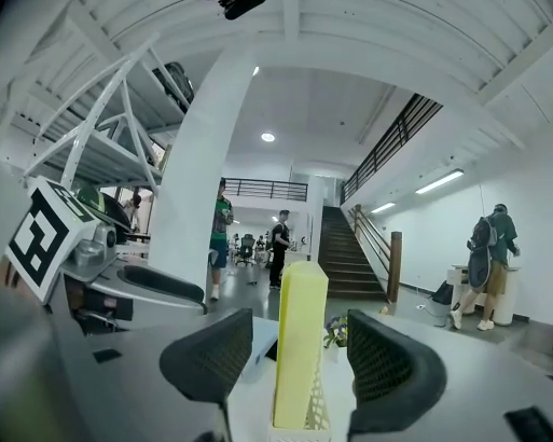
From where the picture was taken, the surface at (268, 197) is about 6931mm away.
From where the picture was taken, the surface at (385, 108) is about 4297mm away.
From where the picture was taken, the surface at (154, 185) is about 757mm away.
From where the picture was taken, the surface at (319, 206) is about 2686mm away.
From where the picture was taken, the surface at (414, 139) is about 1972mm away.
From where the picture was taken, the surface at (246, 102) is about 5215mm away.
